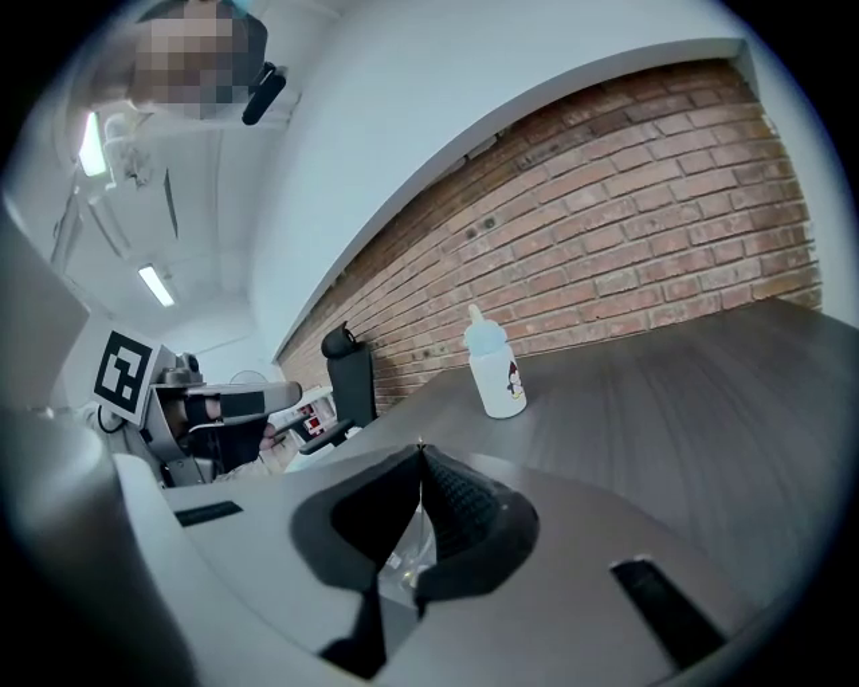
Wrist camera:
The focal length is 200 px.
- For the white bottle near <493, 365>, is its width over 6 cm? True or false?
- true
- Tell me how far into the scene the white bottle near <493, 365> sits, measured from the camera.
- about 34.7 cm
